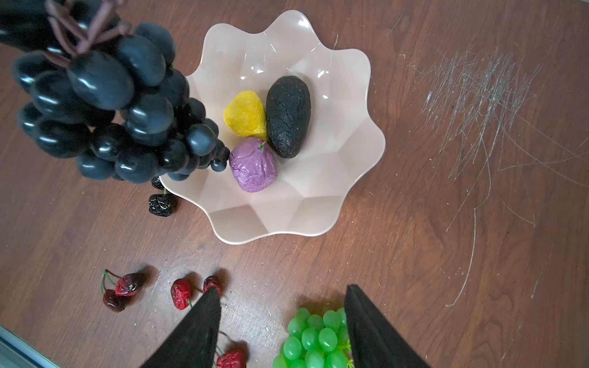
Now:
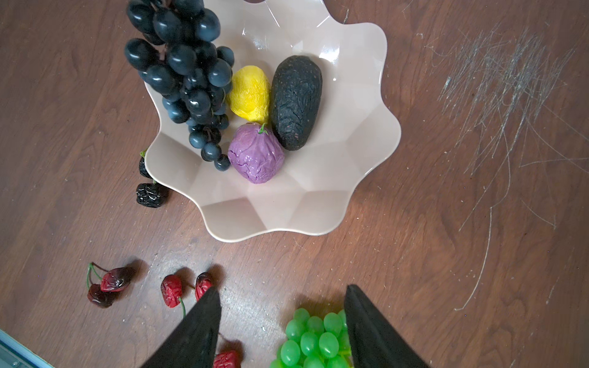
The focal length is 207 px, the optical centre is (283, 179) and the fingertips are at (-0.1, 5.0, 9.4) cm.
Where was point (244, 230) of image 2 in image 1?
[248, 233]
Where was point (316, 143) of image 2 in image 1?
[311, 154]
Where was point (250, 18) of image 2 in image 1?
[251, 46]
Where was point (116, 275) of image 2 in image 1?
[129, 280]
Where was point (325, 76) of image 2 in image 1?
[314, 92]
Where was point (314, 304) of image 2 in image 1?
[314, 304]
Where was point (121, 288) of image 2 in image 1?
[134, 292]
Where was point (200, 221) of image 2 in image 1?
[206, 228]
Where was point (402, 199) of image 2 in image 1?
[393, 203]
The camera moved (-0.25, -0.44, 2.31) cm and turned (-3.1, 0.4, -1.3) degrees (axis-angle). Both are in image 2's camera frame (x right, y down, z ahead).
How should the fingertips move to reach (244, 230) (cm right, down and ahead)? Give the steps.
In image 1: (248, 233)
Lens distortion: small
With the camera's turn undone = (248, 233) rotated by (3.1, -0.4, 1.3) degrees = (246, 220)
Shift in y = 220 − 230 = -10 px
Pixels from centre = 220 − 179 = 41 px
Depth = (focal length × move down − pixels from centre × move ahead) ÷ shift = (207 × (-0.44) − 41 × 2.31) ÷ (-10) = (-91.08 − 94.71) ÷ (-10) = -185.79 ÷ (-10) = 18.6 cm
Right of the camera ≈ -3.5 cm
Down from the camera ≈ 4.3 cm
Offset = (right, down, depth) − fingertips = (-3.5, 4.3, 18.6) − (-0.1, 5.0, 9.4) = (-3.4, -0.7, 9.2) cm
Between the fingers? no
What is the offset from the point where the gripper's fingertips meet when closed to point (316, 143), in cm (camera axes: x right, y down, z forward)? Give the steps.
In image 1: (311, 154)
Lens distortion: small
With the camera's turn undone = (311, 154) rotated by (3.1, -0.4, 1.3) degrees = (310, 143)
Shift in x = 310 − 316 = -6 px, too small to triangulate
Depth by eye ≈ 24.6 cm
Right of the camera ≈ 3.9 cm
Down from the camera ≈ -4.0 cm
Offset = (right, down, depth) − fingertips = (3.9, -4.0, 24.6) − (-0.1, 5.0, 9.4) = (4.0, -9.0, 15.2) cm
Between the fingers? no
